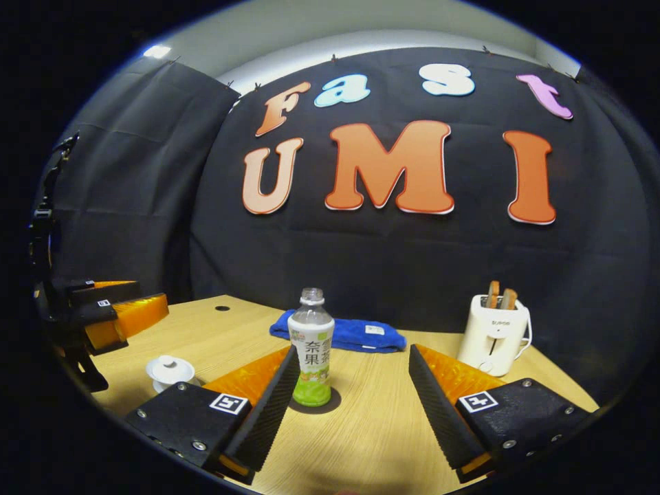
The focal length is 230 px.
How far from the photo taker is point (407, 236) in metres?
0.54

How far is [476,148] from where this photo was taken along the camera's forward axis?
1.432ft

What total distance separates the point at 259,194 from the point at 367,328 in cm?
63.7

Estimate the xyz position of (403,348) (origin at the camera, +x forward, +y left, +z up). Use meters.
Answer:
(0.446, -0.166, -0.267)

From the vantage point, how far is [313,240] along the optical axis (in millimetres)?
663

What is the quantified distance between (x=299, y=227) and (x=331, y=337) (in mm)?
482

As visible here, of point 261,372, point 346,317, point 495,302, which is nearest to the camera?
point 261,372

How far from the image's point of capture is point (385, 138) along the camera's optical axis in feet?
1.84

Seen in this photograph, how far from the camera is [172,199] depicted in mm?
837

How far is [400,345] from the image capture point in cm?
44.6

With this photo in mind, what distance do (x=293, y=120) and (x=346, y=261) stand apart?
2.245 feet

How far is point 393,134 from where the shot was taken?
0.55 meters

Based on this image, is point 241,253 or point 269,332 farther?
point 241,253

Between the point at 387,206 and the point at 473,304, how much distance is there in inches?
13.70

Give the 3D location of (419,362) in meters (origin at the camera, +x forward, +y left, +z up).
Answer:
(0.104, -0.050, -0.076)

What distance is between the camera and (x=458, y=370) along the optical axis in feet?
0.28

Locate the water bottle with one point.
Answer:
[311,350]

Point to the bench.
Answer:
(363, 426)

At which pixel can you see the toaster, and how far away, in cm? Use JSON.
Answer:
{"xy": [494, 337], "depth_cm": 25.8}
